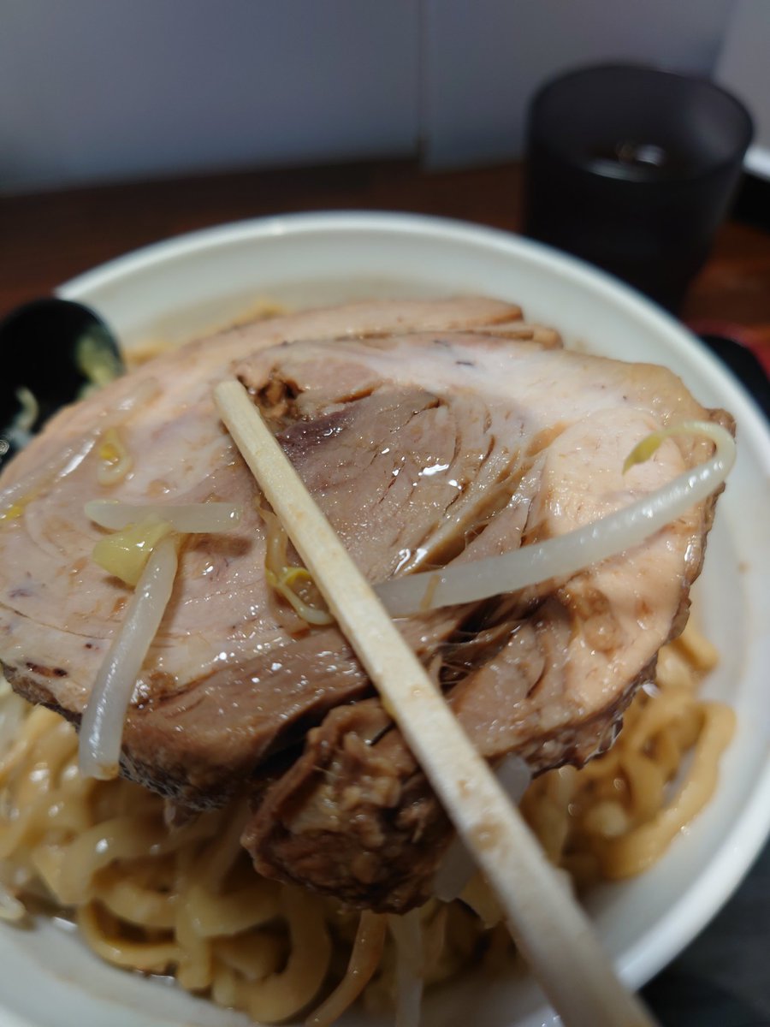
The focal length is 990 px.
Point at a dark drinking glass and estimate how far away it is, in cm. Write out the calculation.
Pixel: (633, 171)
Opposite edges: (576, 71), (693, 274)
Size in the image = √((693 - 576)² + (274 - 71)²) = 234 px
Real size ≈ 7.8 cm
Distance = focal length · real size / size in the image = 990 · 7.8 / 234 = 33.0 cm
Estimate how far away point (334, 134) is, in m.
0.408
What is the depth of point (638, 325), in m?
0.284
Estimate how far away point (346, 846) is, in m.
0.171
